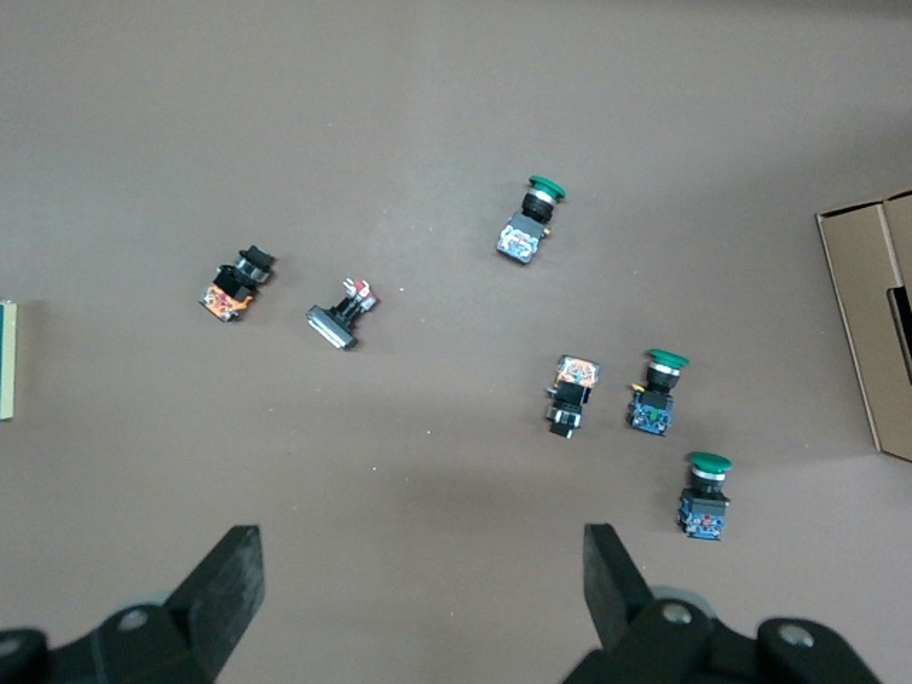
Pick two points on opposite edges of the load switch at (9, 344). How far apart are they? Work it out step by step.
Physical size ≈ 12.3 cm
Edges: (9, 301), (9, 419)
Apparent size = 419 - 301 = 118 px
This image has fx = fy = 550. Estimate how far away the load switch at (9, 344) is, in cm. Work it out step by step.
Depth = focal length · physical size / apparent size = 550 · 12.3 / 118 = 57.3 cm
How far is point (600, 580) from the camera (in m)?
0.131
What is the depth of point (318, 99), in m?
0.543
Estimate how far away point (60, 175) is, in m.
0.558
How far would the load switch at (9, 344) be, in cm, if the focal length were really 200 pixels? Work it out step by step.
Depth = focal length · physical size / apparent size = 200 · 12.3 / 118 = 20.8 cm
